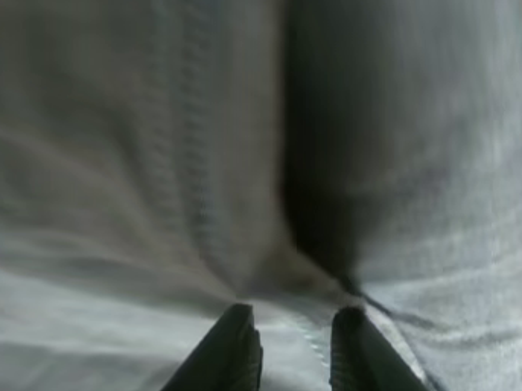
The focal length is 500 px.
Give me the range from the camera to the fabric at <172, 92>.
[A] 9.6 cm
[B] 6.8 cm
[A]
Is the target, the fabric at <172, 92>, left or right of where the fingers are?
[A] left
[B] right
[A]
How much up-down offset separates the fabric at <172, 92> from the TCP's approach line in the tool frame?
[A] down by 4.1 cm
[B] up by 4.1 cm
[B]
